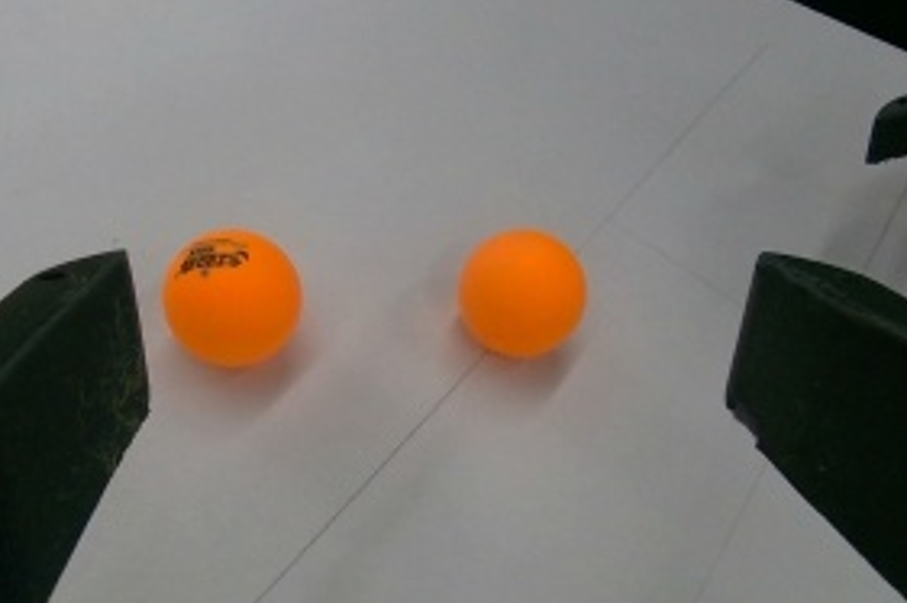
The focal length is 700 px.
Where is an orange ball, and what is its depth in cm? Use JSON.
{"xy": [230, 291], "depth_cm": 18.7}
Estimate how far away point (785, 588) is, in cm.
20.1
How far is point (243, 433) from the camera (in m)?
0.20
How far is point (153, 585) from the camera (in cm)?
17.6
